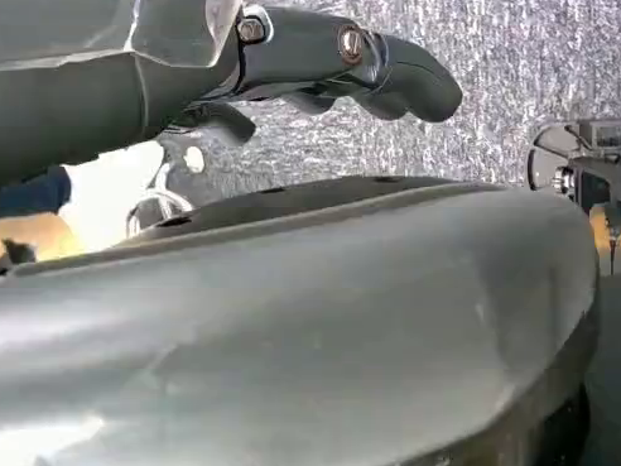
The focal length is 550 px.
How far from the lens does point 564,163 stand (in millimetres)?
594

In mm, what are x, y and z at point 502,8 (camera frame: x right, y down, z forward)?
(215, -250, 616)

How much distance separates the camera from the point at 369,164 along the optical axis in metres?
0.792

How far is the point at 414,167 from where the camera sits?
0.744m

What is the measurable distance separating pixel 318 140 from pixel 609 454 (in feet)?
2.497

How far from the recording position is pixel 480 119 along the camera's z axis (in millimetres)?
667

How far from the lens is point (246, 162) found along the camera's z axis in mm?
953

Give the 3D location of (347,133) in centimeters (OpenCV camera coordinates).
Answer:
(5.4, -14.4, 80.0)

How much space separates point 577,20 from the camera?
57.2 centimetres

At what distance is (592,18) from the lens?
0.562 metres

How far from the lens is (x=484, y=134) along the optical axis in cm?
66.9

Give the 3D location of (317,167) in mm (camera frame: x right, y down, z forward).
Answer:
(11, -101, 855)

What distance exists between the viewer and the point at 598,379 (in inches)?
4.94
